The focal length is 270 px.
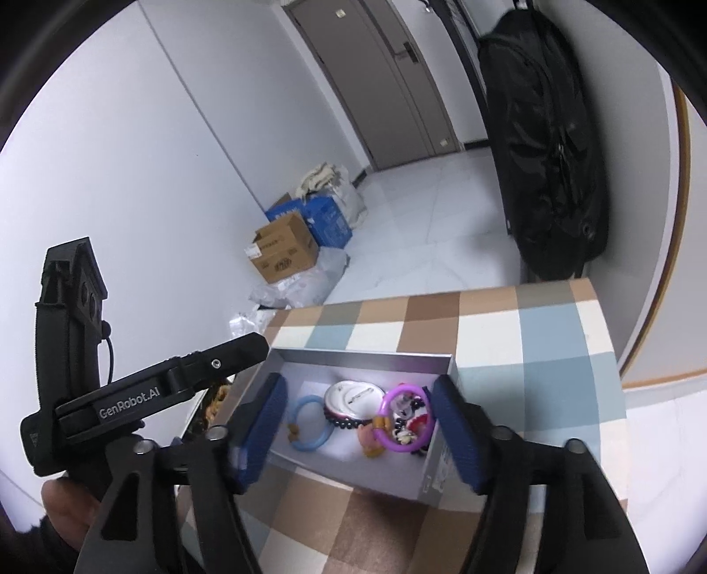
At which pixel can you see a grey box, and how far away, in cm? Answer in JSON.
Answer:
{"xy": [435, 475], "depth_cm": 14.0}

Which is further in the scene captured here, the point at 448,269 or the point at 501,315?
the point at 448,269

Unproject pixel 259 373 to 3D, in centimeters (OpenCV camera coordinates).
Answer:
(-9.9, 6.5, 24.8)

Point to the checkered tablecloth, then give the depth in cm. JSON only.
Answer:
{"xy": [553, 336], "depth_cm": 20.1}

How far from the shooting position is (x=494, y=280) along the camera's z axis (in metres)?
0.854

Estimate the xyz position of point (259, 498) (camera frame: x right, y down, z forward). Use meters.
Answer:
(-0.099, 0.187, 0.205)

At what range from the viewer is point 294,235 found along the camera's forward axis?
1085mm

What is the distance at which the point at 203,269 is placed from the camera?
1.008 m

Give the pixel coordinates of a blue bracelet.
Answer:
(309,424)

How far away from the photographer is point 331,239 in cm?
137.0

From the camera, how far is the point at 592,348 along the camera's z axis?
17.1 cm

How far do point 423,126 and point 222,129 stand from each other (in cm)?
165.6

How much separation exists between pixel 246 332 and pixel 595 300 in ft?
3.789

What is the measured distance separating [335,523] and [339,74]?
269.1 cm

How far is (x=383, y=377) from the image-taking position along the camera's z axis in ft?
0.741

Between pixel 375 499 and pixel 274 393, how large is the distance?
14.7 centimetres

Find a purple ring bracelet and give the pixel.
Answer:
(404, 417)

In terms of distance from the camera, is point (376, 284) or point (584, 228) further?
point (376, 284)

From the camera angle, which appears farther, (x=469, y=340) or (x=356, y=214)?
(x=356, y=214)

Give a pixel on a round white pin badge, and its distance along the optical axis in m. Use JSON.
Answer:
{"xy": [351, 400], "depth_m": 0.230}

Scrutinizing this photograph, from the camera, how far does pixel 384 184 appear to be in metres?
2.023

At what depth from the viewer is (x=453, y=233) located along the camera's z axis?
1148 millimetres
